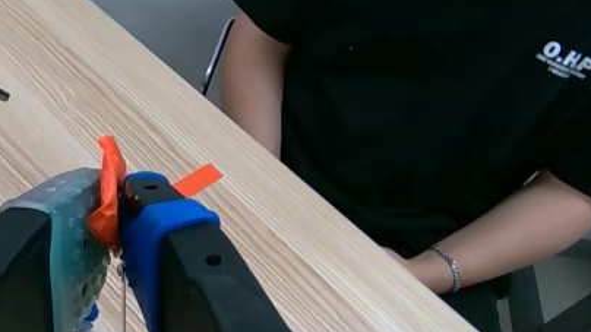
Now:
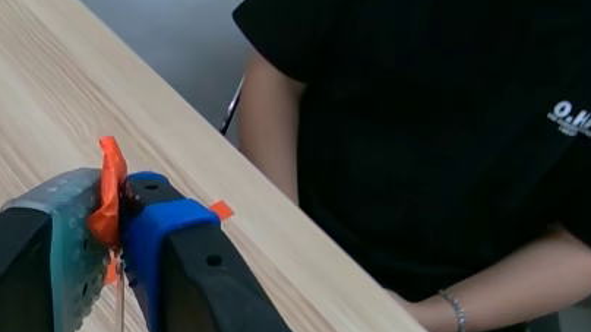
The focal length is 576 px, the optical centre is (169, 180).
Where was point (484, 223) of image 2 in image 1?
[474, 173]
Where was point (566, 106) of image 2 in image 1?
[555, 46]
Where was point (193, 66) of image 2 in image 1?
[169, 31]
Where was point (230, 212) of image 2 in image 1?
[218, 175]
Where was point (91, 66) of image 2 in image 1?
[65, 31]
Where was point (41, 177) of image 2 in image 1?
[20, 148]
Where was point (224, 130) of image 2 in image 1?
[205, 91]
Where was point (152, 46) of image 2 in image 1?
[125, 11]
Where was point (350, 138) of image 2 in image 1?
[335, 94]
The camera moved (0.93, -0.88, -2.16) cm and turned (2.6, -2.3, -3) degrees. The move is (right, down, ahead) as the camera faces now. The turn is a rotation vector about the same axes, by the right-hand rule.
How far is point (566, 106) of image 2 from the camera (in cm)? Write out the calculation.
Match in image 1: (555, 46)
Lens distortion: too large to triangulate
Depth ≈ 56.5 cm
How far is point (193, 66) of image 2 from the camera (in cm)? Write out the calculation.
Match in image 1: (169, 31)
Lens distortion: small
Corrected for the turn = (169, 31) rotated by (-2.6, 2.3, 3) degrees = (199, 59)
Shift in y = 59 − 66 = -7 px, too small to triangulate
Depth ≈ 105.4 cm
